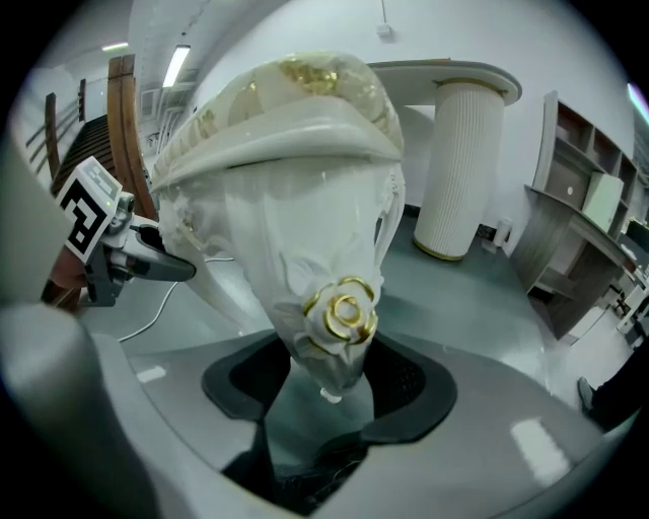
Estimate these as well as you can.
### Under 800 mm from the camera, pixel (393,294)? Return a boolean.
true

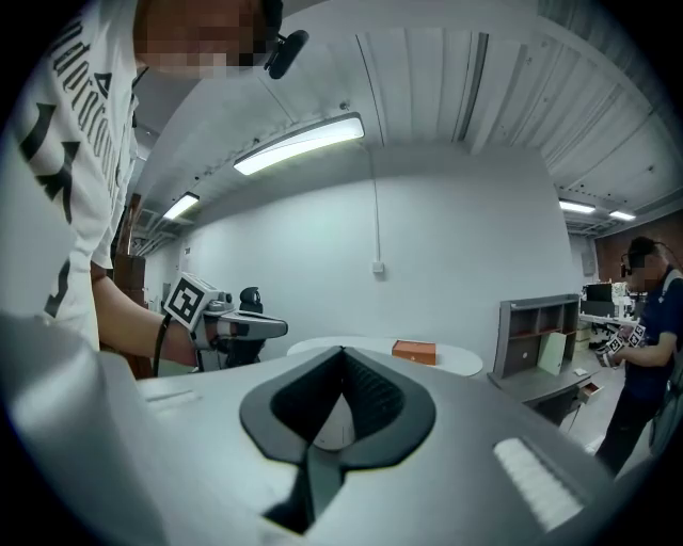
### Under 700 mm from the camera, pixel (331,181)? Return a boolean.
false

